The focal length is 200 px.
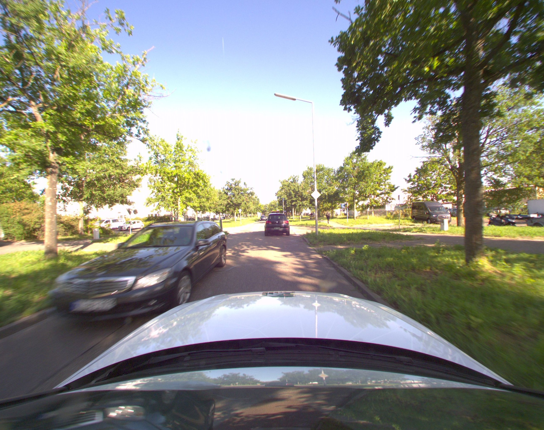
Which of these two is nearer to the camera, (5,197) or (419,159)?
(419,159)

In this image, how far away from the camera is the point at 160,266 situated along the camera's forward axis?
11.7 feet

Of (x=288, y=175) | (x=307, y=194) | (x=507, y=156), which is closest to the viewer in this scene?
(x=507, y=156)

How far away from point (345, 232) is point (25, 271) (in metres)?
14.1

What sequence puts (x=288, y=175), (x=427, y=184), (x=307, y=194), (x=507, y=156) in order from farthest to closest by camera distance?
1. (x=288, y=175)
2. (x=307, y=194)
3. (x=427, y=184)
4. (x=507, y=156)

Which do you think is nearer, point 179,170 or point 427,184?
point 179,170

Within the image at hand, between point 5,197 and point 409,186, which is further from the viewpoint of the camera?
point 409,186

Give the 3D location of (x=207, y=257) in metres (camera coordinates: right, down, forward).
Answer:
(-1.56, 0.98, 4.63)

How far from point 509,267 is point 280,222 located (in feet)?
35.9

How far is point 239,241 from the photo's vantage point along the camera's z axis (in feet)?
39.0

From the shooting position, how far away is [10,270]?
526 centimetres

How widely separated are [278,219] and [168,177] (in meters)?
8.74

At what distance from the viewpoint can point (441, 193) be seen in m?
30.6

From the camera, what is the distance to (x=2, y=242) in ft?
47.8

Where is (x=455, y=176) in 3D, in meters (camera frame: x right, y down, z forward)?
(11.55, -2.35, 13.07)

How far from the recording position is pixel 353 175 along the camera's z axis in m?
28.7

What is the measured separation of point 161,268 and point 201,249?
1.03 metres

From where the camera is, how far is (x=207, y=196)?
48.9 m

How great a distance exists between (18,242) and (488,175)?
30.1 m

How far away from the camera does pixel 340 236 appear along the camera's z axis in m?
11.1

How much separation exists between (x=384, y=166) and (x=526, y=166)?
90.2 ft

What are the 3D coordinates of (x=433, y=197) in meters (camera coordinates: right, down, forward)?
(24.65, -2.52, 31.91)

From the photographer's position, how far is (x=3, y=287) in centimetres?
424
